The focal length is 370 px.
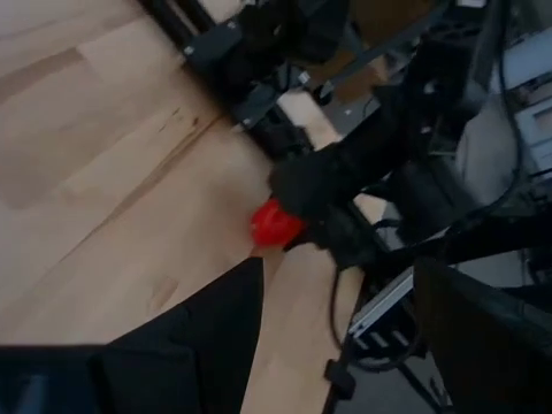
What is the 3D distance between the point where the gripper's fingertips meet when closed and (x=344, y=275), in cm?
47.7

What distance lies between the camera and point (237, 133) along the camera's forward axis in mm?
504

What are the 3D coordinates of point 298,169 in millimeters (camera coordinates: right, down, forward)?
(23, -36, 365)

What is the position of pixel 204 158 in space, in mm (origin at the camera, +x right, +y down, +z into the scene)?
(-84, -58, 452)

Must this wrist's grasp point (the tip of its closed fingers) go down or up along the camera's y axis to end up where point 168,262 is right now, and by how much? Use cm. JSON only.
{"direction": "down", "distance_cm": 3.5}

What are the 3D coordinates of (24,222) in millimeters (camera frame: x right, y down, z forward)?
(-196, 12, 308)

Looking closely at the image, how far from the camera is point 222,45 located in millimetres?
485

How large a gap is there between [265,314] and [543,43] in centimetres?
543.0

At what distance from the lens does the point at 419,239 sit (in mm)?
333

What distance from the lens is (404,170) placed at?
33.2cm

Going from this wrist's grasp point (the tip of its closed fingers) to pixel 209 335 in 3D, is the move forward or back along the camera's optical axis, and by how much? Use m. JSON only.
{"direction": "back", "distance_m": 0.044}

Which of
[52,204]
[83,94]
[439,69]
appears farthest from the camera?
[83,94]

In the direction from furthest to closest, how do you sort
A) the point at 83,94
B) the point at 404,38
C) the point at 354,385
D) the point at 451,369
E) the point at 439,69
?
the point at 404,38 → the point at 354,385 → the point at 83,94 → the point at 439,69 → the point at 451,369

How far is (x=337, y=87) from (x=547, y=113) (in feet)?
12.705

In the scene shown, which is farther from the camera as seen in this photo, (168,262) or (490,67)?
(168,262)

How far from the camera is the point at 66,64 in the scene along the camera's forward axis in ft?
1.225

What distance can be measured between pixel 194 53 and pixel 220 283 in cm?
43.0

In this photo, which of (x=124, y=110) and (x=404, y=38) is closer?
(x=124, y=110)

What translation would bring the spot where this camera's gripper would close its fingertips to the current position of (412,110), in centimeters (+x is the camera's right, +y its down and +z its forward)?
(9.9, -10.3, 20.6)

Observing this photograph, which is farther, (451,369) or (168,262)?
(168,262)

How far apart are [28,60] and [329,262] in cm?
42.2

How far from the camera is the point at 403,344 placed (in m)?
0.670

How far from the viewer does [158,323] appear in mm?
68

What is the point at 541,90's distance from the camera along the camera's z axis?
4.552m

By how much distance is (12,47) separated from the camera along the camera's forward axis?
0.345 meters

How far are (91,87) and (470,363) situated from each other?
1.345 ft

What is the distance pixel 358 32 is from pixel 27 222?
84.42 inches
